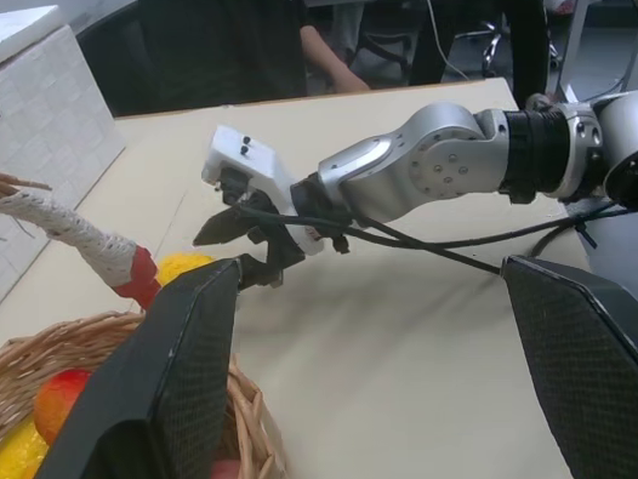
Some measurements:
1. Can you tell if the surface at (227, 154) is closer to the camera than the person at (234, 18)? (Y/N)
Y
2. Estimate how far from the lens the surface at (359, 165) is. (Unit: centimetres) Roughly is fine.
33 centimetres, roughly.
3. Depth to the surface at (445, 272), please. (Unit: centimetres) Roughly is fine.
I'd say 39 centimetres.
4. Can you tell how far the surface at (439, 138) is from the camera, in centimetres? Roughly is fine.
I'd estimate 30 centimetres.
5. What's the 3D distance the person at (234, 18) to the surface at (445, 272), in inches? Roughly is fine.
30 inches or so.
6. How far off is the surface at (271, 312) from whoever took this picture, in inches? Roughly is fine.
That's 16 inches.
